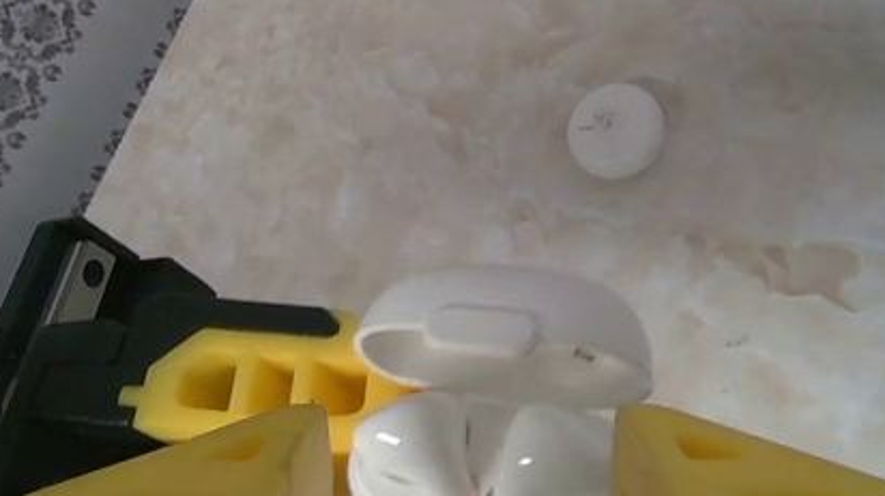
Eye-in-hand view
- Are the jaws nearer the charging case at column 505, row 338 or the small round white disc?
- The charging case is nearer.
- Hey, is the hand aimed at the earbud at column 555, row 451 to within about 1 centimetre? Answer yes or no.
- No.
- Forward gap along the gripper's axis between gripper tips and the earbud at column 555, row 451 (centimeters)? Roughly is fine.
- Around 2 centimetres forward.
